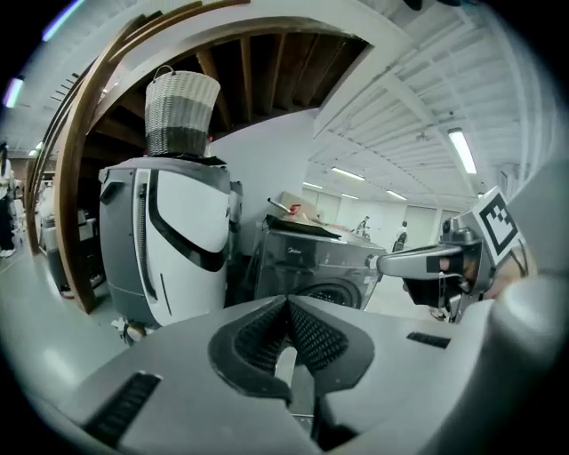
A string stretched from the point at 400,155 to the point at 252,138 would measure 3.07 m.
Looking through the camera, the point at 329,271 is about 0.52 m away.
The depth at the point at 400,155 is 2.19 m.
Of the point at 222,239 and the point at 252,138, the shallower in depth is the point at 222,239.
Measured from the camera, the farther of the point at 382,124 and the point at 282,278 is the point at 382,124.
The picture puts the point at 308,143 at a depth of 1.81 m.
distance from the point at 308,143 to the point at 282,278 is roughly 2.02 m
The point at 329,271 and the point at 382,124 sit about 2.60 m from each other.
